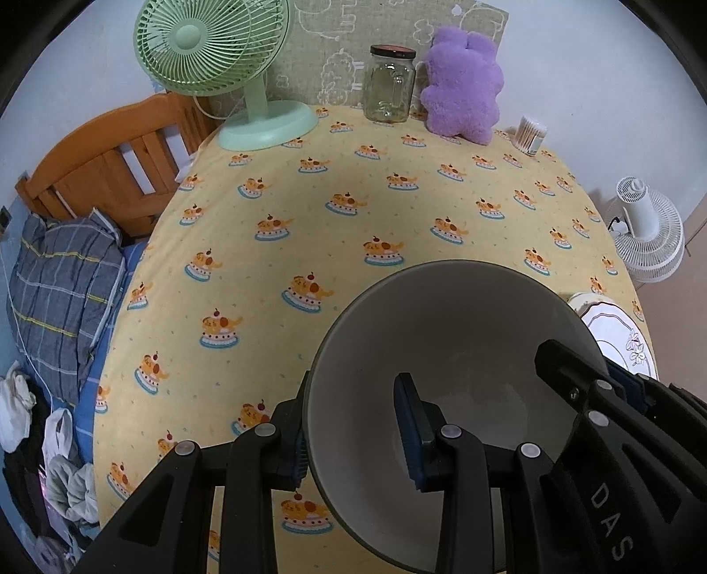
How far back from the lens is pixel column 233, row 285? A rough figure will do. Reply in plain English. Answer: The estimated depth of pixel column 233, row 285 from the camera is 23 centimeters.
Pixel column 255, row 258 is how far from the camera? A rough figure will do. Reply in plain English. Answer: The depth of pixel column 255, row 258 is 24 centimeters.
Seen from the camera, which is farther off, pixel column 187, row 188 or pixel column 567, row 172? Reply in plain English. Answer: Between pixel column 567, row 172 and pixel column 187, row 188, the one that lies farther from the camera is pixel column 567, row 172.
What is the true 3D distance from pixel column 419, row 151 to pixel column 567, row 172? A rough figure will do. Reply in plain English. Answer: A string stretched from pixel column 419, row 151 to pixel column 567, row 172 would measure 35 centimeters.
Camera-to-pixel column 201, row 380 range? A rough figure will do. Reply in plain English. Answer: In this image, the depth of pixel column 201, row 380 is roughly 19 centimeters.
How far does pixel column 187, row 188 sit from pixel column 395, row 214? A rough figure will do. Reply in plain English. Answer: The vector from pixel column 395, row 214 to pixel column 187, row 188 has a length of 27 centimeters.
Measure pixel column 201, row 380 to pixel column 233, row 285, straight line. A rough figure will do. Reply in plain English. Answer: Pixel column 233, row 285 lies at a distance from pixel column 201, row 380 of about 9 centimeters.
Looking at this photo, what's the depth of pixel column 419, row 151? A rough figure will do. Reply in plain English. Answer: The photo places pixel column 419, row 151 at a depth of 34 centimeters.
